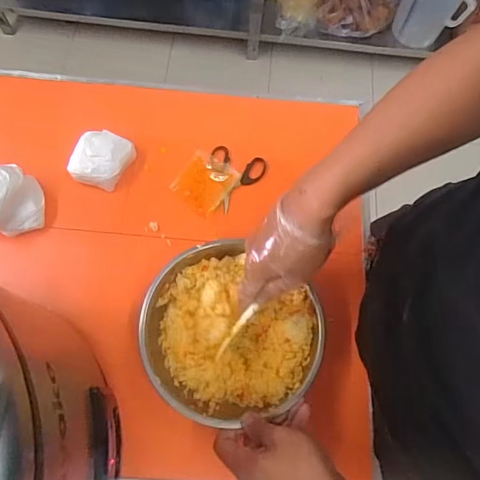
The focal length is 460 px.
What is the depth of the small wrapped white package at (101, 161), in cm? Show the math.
Edges: (76, 144), (129, 167)
Actual size across the view: about 8.8 cm
Size in the image = sqrt((129 - 76)^2 + (167 - 144)^2) = 58 px
Distance from the camera = focal length * actual size / size in the image = 460 * 8.8 / 58 = 69.8 cm
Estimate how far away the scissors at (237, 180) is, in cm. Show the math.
Edges: (224, 146), (224, 212)
Actual size across the view: about 10.3 cm
Size in the image = 212 - 146 = 66 px
Distance from the camera = focal length * actual size / size in the image = 460 * 10.3 / 66 = 71.8 cm
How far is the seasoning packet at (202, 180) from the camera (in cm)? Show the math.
Edges: (227, 149), (186, 202)
Actual size across the view: about 10.3 cm
Size in the image = sqrt((227 - 186)^2 + (202 - 149)^2) = 67 px
Distance from the camera = focal length * actual size / size in the image = 460 * 10.3 / 67 = 70.7 cm
